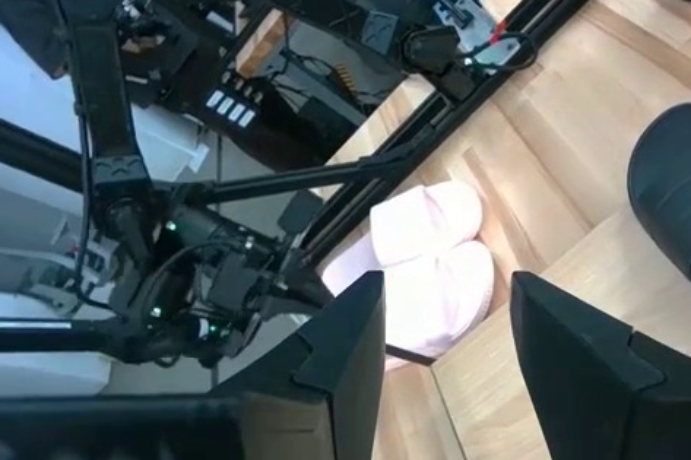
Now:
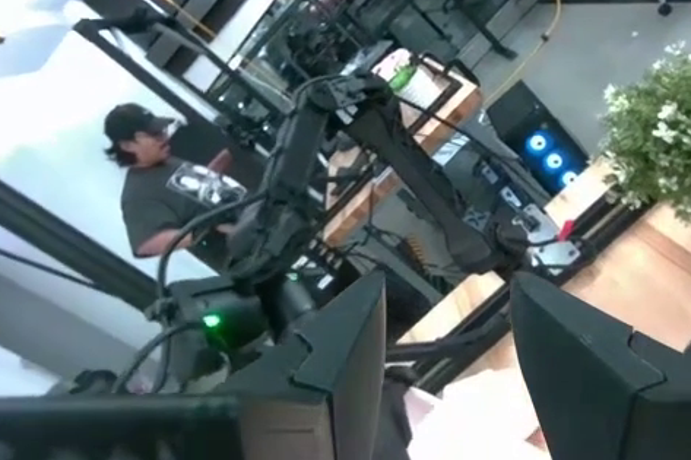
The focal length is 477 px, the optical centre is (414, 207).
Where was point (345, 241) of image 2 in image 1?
[263, 71]
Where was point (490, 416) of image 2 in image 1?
[421, 233]
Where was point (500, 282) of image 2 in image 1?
[429, 89]
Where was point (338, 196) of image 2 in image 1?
[247, 18]
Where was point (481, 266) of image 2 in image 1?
[404, 65]
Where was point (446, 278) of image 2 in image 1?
[379, 105]
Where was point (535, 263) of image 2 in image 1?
[468, 62]
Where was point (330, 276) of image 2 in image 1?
[252, 112]
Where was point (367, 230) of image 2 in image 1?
[285, 55]
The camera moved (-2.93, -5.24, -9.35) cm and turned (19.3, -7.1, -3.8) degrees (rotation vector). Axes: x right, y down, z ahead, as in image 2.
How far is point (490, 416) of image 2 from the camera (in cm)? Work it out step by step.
In image 1: (421, 233)
Lens distortion: small
Corrected for the turn = (421, 233) rotated by (-19.3, 7.1, 3.8) degrees = (476, 408)
Disparity in x = 476 - 490 = -14 px
Pixels from centre = 476 - 414 = 62 px
Depth = (focal length · move right - pixels from centre · move ahead) / disparity = (477 · (-2.93) - 62 · (-9.35)) / (-14) = (-1397.61 - (-579.7)) / (-14) = -817.91 / (-14) = 58.4 cm
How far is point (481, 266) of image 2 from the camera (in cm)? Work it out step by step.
In image 1: (404, 65)
Lens distortion: small
Corrected for the turn = (404, 65) rotated by (-19.3, 7.1, 3.8) degrees = (467, 231)
Disparity in y = 231 - 266 = -35 px
Pixels from centre = 231 - 207 = 24 px
Depth = (focal length · move down - pixels from centre · move ahead) / disparity = (477 · (-5.24) - 24 · (-9.35)) / (-35) = (-2499.48 - (-224.4)) / (-35) = -2275.08 / (-35) = 65.0 cm
